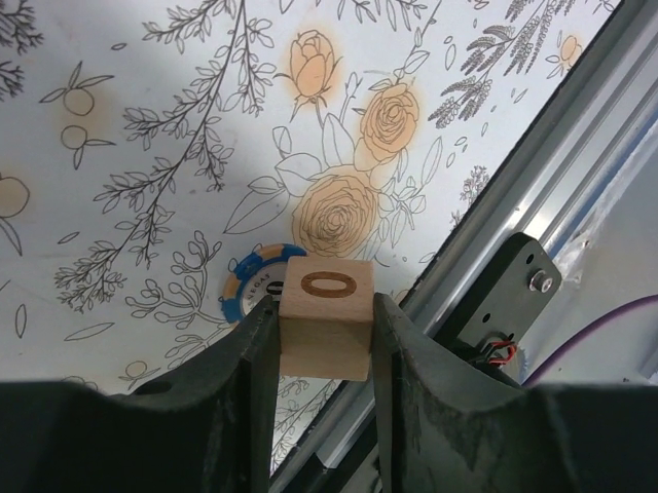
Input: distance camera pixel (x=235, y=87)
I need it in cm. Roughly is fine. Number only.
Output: 13
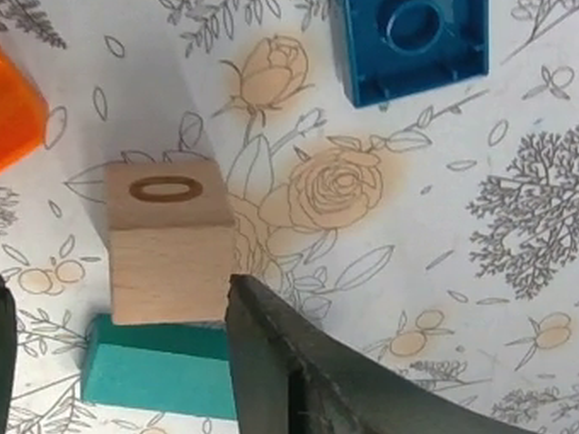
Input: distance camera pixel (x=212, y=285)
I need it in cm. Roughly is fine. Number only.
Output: 18
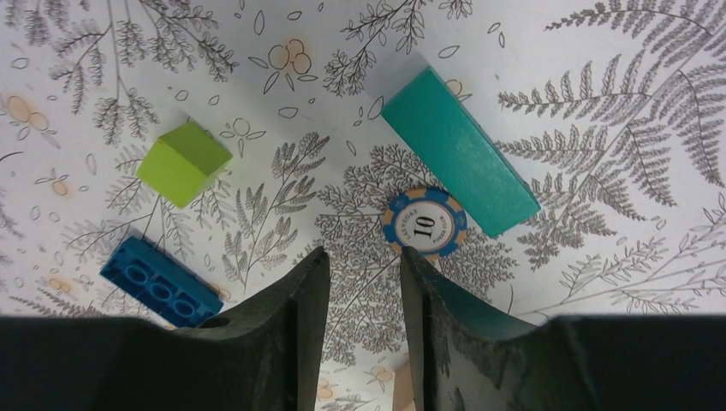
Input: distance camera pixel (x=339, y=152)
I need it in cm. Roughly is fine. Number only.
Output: 17
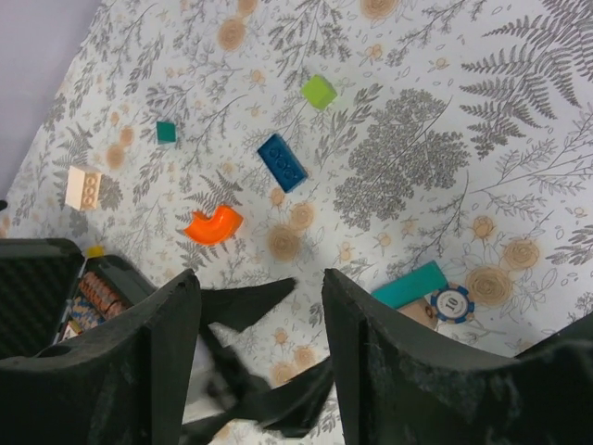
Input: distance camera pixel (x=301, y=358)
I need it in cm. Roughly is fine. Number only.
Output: 49
